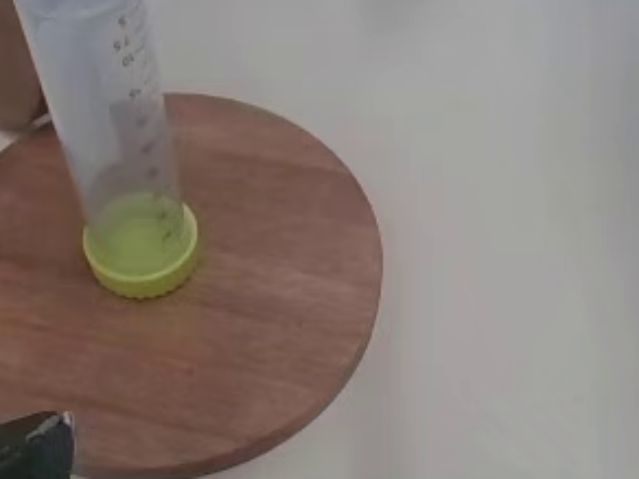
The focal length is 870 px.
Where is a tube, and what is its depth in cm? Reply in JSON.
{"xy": [101, 75], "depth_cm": 19.8}
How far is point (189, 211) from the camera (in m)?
0.260
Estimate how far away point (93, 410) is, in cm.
24.4
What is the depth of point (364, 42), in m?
0.326
